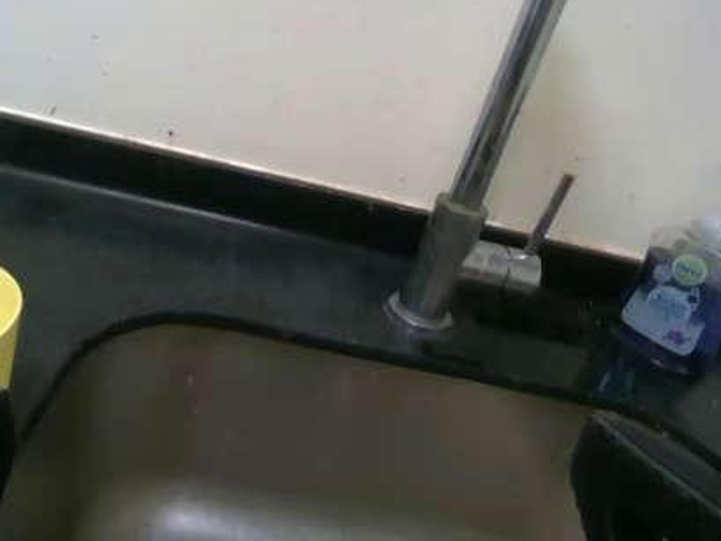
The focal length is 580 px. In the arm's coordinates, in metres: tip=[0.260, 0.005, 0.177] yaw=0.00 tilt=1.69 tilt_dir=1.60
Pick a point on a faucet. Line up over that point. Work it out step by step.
Faucet: at (490, 171)
Spot straight below the gripper: below the image
Gap right in the image ≈ 0.124 m
Gap up in the image ≈ 0.307 m
Image right, in the arm's axes = (cos(yaw), sin(yaw)) = (cos(0.00), sin(0.00)) = (1.000, 0.000)
Image up, in the arm's axes = (-sin(yaw), cos(yaw)) = (0.000, 1.000)
Move = gap right * image right + gap up * image up = 0.124 * (1.000, 0.000) + 0.307 * (0.000, 1.000) = (0.124, 0.307) m
Goal = tip + move = (0.260, 0.005) + (0.124, 0.307) = (0.384, 0.312) m
Length of the move = sqrt(0.124^2 + 0.307^2) = 0.331 m
Lined up before the move (within 0.02 m)? 0.331 >= 0.02, so no
